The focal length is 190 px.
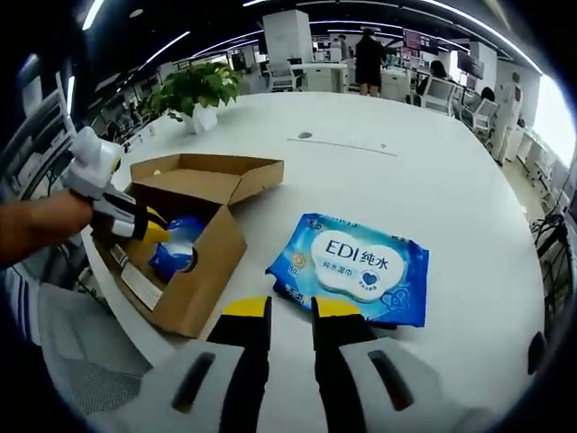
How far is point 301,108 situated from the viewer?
2.213ft

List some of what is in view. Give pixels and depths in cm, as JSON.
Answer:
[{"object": "white table", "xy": [423, 163], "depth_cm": 35.7}]

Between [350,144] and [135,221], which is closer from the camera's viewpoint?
[135,221]

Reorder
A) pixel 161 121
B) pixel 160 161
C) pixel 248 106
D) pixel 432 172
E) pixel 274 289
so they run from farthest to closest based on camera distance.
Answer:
pixel 161 121
pixel 248 106
pixel 160 161
pixel 432 172
pixel 274 289

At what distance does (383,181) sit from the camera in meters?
0.329

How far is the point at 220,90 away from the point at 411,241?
2.369 feet

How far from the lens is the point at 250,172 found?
21.6 cm

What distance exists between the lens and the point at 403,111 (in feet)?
2.031

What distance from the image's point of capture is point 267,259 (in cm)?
25.3

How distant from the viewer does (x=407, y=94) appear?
6.661ft

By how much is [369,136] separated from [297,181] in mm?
273

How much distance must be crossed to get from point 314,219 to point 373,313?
0.137 m

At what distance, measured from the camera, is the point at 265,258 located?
25.4 centimetres

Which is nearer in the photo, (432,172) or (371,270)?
(371,270)

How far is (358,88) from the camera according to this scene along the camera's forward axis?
218.4 centimetres

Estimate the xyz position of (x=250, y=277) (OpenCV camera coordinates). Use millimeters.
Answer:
(-51, 85, 237)

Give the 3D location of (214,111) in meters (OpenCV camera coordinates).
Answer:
(-0.311, -0.422, 0.663)

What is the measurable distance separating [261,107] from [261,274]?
2.530 ft
